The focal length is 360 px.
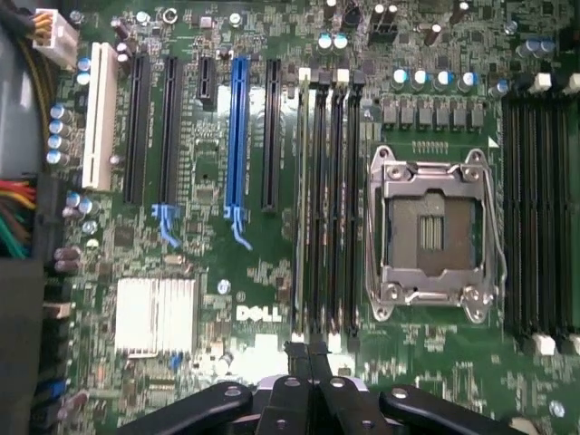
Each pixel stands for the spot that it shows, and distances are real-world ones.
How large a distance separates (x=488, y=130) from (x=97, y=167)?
0.23m

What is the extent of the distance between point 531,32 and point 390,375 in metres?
0.23

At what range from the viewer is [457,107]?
216mm

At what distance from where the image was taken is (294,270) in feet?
0.69

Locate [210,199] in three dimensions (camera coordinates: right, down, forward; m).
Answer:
(-0.047, -0.013, 0.215)

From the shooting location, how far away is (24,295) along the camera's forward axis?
0.17 metres

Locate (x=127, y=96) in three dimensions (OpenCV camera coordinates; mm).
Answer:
(-100, -78, 220)

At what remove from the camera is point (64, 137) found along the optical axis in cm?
21.5

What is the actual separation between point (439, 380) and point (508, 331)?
0.163ft

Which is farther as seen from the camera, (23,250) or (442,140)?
(442,140)

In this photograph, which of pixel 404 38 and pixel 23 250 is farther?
pixel 404 38

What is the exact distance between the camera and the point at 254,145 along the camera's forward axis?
0.22 m

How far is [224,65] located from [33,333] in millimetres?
184

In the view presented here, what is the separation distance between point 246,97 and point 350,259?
115mm

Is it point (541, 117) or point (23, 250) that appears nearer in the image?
point (23, 250)

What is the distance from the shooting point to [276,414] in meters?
0.08

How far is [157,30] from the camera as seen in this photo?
0.22 meters

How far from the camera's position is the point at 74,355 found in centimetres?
21.0

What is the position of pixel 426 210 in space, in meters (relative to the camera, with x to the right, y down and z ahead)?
(0.081, -0.006, 0.210)

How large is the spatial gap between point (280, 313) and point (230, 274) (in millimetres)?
37

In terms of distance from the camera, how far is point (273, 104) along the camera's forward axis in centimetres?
21.5
